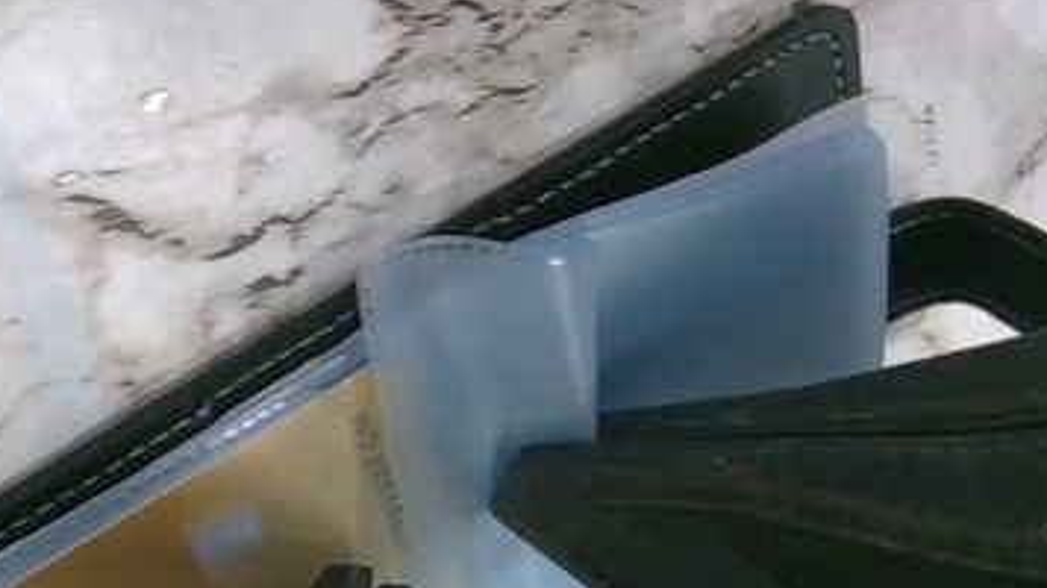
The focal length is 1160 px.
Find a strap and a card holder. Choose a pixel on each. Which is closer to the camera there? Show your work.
Strap: pixel (963, 248), depth ~ 18.3 cm
Card holder: pixel (786, 77), depth ~ 15.4 cm
Compare the depths: 15.4 < 18.3
Closer: card holder
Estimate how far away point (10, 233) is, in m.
0.118
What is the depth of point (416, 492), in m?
0.152
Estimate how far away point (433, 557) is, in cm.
15.9
